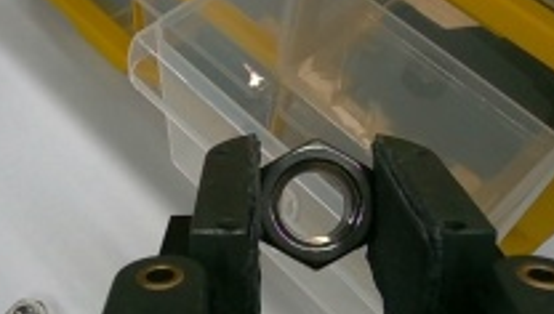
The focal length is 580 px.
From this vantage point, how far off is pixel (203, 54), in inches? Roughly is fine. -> 8 in.
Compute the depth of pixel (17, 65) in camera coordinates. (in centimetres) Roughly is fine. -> The depth is 41 cm.
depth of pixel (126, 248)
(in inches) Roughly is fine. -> It's 14 in away.
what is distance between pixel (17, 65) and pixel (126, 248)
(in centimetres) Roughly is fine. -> approx 16 cm
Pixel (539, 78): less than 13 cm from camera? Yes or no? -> no
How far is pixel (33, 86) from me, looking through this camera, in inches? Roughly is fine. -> Pixel (33, 86) sits about 16 in away.
